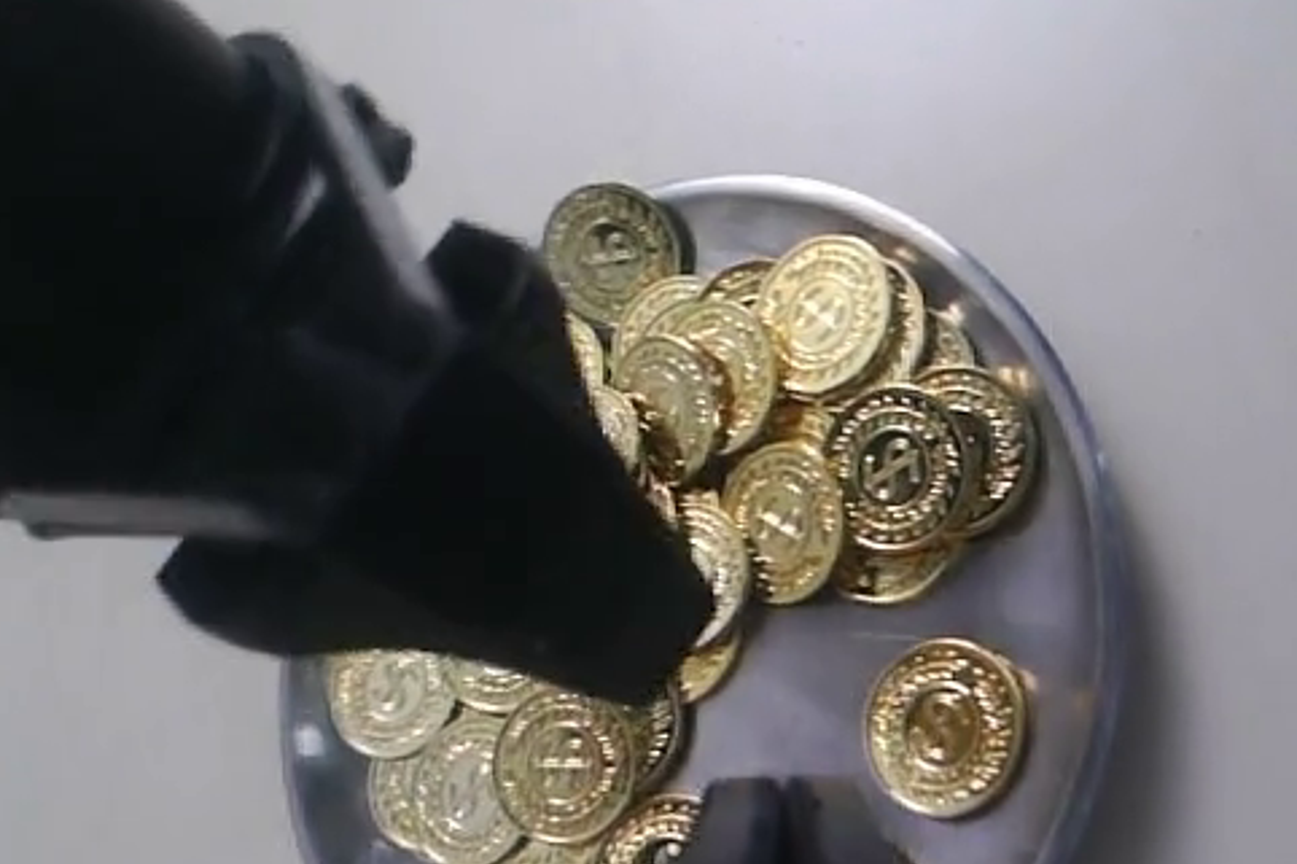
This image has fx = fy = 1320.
In order to be centred horizontally, the plate at column 1040, row 590 would have to be shifted to the left.
Answer: to be horizontally centred in the photo, the gold coin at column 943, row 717 moves left.
